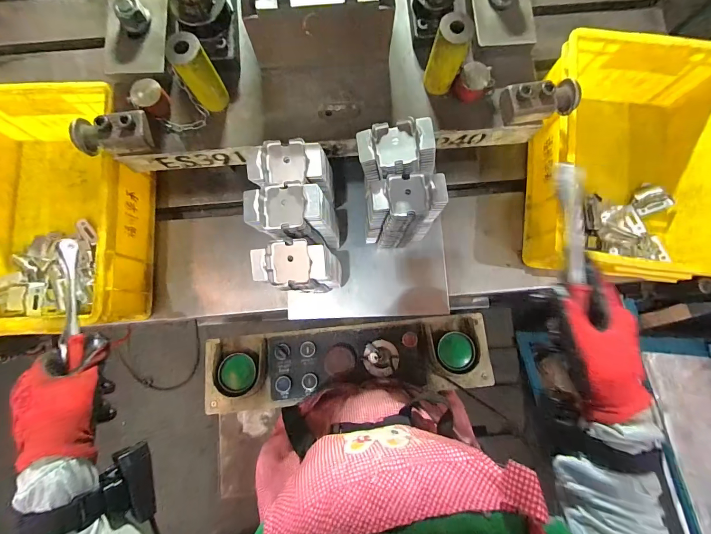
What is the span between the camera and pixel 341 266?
0.571 m

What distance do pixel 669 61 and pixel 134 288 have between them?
886mm

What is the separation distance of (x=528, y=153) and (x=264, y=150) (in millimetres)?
457

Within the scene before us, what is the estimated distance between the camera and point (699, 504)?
79.3 cm

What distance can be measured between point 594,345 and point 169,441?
1672mm

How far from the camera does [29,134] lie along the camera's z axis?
588mm

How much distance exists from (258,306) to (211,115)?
0.958 ft

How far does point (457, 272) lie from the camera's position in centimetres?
59.7

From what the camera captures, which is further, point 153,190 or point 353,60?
point 153,190

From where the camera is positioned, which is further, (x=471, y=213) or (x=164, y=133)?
(x=471, y=213)

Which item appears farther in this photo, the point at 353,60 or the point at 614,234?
the point at 614,234

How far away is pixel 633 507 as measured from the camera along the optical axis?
32.4 centimetres

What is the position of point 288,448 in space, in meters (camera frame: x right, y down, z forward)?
(-0.093, 0.252, 0.484)

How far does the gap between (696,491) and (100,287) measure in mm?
1283

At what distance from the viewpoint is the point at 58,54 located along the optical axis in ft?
2.098

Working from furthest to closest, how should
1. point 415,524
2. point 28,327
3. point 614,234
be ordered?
point 614,234 → point 28,327 → point 415,524

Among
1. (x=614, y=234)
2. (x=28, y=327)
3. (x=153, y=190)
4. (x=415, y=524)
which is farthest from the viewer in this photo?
(x=153, y=190)

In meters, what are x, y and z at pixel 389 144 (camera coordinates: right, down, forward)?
(0.042, -0.151, 0.429)

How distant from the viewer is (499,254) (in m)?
0.595

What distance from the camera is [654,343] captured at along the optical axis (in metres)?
0.828

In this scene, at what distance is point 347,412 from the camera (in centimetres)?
47.9

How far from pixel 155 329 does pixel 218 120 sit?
47.84 inches

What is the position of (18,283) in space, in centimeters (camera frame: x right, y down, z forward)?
(-53.5, 2.7, 55.3)
